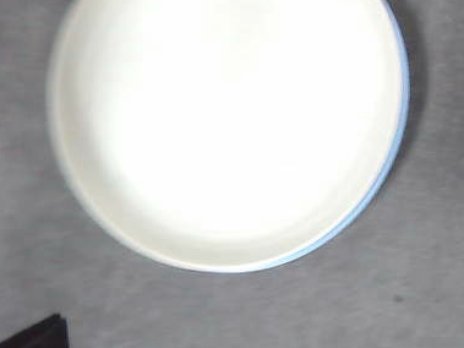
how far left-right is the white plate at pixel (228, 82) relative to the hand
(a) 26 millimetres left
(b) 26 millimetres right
a
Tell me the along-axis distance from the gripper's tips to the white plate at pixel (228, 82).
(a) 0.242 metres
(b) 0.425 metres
a
